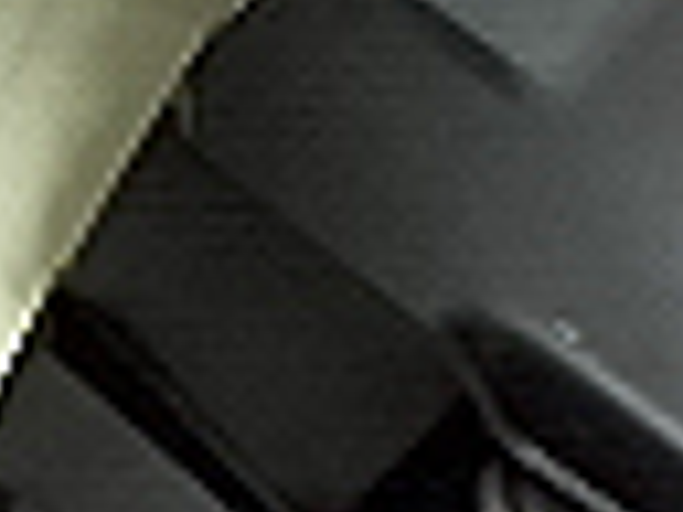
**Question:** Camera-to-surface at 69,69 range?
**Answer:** about 817 mm

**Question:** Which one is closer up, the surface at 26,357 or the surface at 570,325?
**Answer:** the surface at 570,325

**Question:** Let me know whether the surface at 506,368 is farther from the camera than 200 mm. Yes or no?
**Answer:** yes

